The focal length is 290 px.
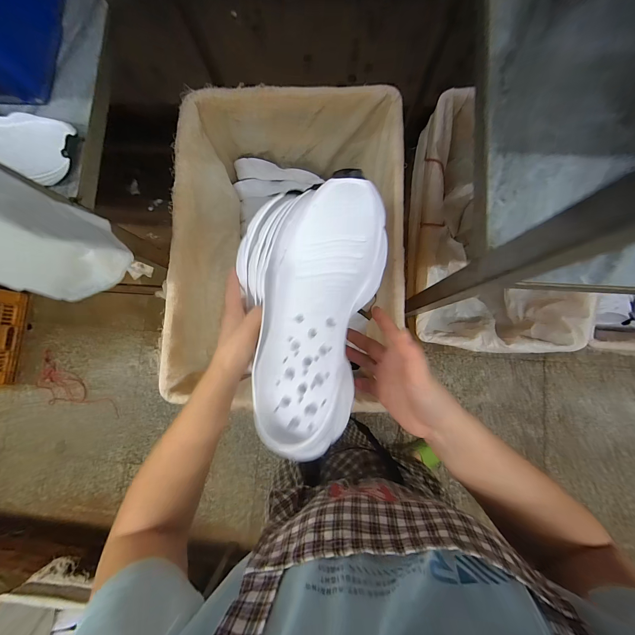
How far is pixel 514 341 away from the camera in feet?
2.61

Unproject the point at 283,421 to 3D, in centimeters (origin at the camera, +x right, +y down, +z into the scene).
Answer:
(-3.3, 10.3, 28.7)

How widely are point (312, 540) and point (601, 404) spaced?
5.249ft

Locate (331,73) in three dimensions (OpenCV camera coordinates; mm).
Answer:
(51, -896, 1069)

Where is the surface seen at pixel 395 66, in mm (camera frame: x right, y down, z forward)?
(270, -864, 1005)

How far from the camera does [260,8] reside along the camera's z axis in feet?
3.36

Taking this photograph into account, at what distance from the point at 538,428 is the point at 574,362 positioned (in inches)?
13.10

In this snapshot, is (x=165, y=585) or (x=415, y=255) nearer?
(x=165, y=585)

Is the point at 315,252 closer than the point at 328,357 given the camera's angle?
No

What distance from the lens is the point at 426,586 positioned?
0.20m

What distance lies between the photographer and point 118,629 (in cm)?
19.9

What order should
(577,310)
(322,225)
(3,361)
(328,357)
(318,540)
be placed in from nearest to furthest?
(318,540), (328,357), (322,225), (577,310), (3,361)

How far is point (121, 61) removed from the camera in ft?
3.32

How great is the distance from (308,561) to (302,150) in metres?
0.83

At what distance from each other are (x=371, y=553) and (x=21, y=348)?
1997 millimetres

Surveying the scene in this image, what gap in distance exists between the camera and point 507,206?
1.279 feet

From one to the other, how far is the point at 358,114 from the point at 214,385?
63.6 cm

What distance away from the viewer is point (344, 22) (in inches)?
40.09

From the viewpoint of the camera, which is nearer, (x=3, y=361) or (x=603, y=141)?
(x=603, y=141)

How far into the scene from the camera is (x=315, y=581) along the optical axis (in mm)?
201

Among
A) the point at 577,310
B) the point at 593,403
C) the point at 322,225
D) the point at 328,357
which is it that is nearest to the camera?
the point at 328,357

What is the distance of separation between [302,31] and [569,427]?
74.66 inches

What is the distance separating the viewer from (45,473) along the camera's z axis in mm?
1405
